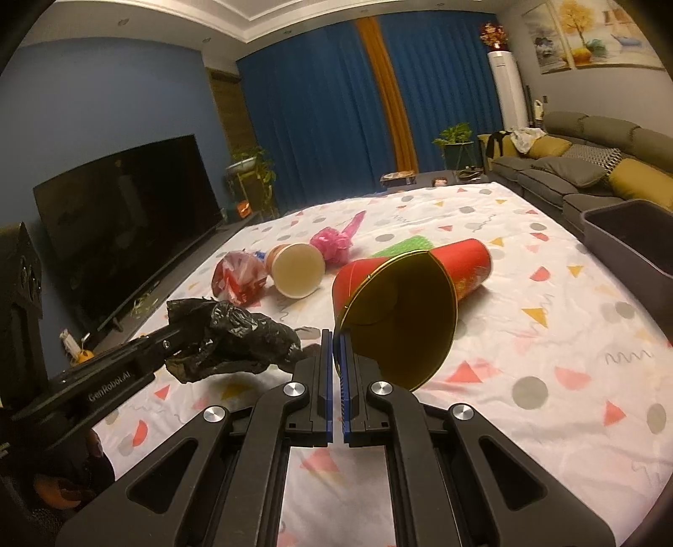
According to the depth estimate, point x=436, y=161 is 2915 mm from the camera.
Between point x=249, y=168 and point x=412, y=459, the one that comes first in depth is point x=412, y=459.
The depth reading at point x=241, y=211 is 2112 mm.
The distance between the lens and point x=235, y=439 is 61 mm.
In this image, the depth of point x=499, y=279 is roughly 267 mm.
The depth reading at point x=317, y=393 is 80 mm.
